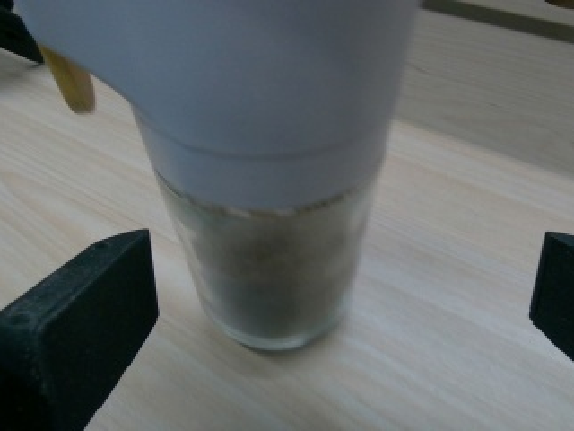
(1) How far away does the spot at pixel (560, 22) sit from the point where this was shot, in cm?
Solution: 31 cm.
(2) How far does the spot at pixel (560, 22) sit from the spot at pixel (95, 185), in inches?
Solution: 15 in.
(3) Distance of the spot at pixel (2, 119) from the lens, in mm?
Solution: 208 mm.
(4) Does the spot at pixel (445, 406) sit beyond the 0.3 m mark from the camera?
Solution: No.
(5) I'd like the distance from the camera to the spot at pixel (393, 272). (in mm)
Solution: 146 mm.
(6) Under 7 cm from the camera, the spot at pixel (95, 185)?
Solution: No.
